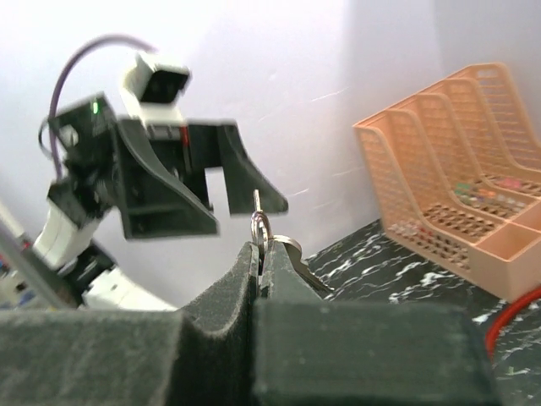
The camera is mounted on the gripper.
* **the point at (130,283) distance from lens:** 60.8 centimetres.
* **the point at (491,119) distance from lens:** 72.5 centimetres.
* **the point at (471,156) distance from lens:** 75.9 centimetres.
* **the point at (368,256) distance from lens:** 79.7 centimetres.
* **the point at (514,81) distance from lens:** 73.9 centimetres.
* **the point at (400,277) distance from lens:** 70.6 centimetres.
